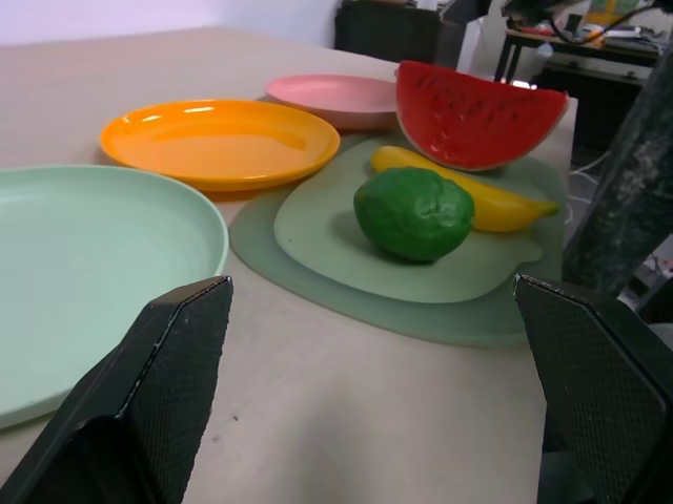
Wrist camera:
What's the span of the red watermelon wedge along its longest direction? Use m. Use a full sentence. The real-world length of the red watermelon wedge comes to approximately 0.133m.
Looking at the red watermelon wedge, how wide is it? Use m. Use a full sentence. In reality, the red watermelon wedge is 0.077m wide.
How far from the camera would you say the green fruit is? Use m. Use a full sentence. Looking through the camera, the green fruit is about 0.220m away.
Not the length, the width: how wide is the green fruit? Use m. Use a full sentence. The physical width of the green fruit comes out to 0.066m.
